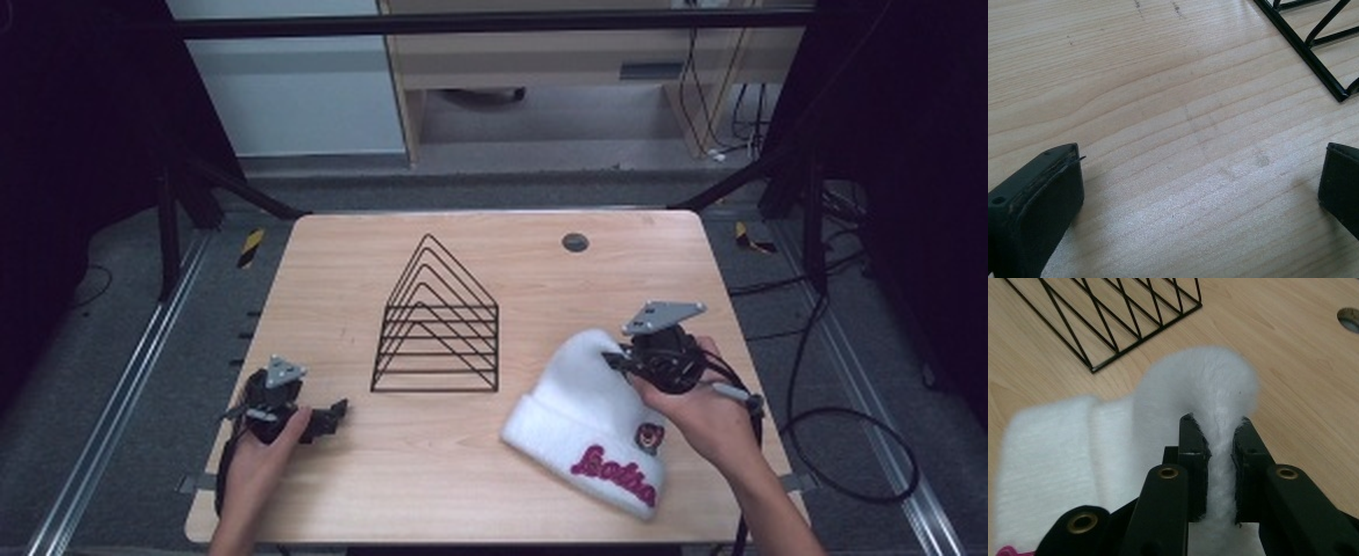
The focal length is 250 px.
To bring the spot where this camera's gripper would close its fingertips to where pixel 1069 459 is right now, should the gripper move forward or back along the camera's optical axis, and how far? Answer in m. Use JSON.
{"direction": "forward", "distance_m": 0.107}

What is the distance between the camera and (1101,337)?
0.918 feet

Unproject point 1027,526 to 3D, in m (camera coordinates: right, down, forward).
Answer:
(-0.107, 0.081, 0.194)

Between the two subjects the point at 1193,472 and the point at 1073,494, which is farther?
the point at 1073,494

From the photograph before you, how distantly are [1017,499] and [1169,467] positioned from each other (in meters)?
0.182

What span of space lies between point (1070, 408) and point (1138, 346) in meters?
0.097

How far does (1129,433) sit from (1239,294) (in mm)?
236

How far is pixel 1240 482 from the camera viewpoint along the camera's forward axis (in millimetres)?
79

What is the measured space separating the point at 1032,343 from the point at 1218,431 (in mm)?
259

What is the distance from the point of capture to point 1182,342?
285 mm

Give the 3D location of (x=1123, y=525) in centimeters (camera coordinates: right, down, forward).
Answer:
(-1.2, 2.7, 6.4)

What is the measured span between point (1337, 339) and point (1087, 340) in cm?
29.8

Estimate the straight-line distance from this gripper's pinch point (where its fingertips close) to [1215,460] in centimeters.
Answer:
2.3

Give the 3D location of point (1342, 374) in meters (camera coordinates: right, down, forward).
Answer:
(0.192, -0.048, 0.272)

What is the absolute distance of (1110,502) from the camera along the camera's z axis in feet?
0.666

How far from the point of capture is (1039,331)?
0.285 metres

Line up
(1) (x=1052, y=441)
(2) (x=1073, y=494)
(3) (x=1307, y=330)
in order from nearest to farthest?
(2) (x=1073, y=494) → (1) (x=1052, y=441) → (3) (x=1307, y=330)

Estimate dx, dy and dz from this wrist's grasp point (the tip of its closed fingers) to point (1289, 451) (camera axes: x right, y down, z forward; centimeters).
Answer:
(9.2, 2.6, 11.8)

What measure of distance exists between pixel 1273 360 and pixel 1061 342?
0.234 m

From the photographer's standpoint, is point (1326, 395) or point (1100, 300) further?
point (1100, 300)

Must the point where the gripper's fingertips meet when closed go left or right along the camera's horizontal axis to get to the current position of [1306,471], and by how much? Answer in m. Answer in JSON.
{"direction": "right", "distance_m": 0.105}

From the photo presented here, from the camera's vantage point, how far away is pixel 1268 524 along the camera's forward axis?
0.070 m

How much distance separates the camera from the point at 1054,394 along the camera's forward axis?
24.9 cm

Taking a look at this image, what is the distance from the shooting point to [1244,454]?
7.6 cm

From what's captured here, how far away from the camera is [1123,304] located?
30.8 centimetres

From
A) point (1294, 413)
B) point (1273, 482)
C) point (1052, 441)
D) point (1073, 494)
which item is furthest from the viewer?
point (1294, 413)

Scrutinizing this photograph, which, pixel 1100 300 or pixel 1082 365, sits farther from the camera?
pixel 1100 300
